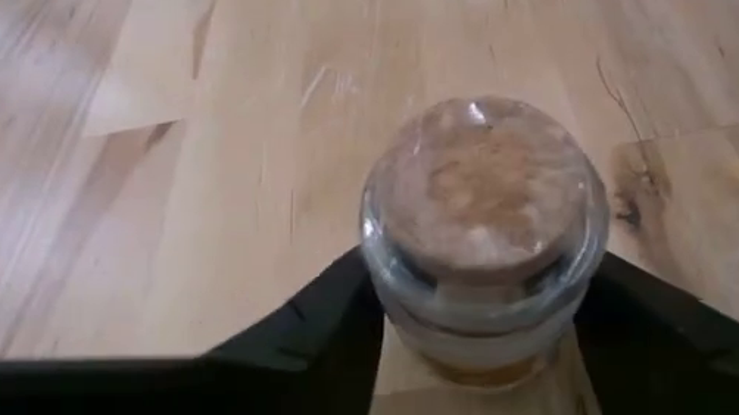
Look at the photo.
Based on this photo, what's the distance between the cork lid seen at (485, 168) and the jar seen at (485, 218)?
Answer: 0.9 cm
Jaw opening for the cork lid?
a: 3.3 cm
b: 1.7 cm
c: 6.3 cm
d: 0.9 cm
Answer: a
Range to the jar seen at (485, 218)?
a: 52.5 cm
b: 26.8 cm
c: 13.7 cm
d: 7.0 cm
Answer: d
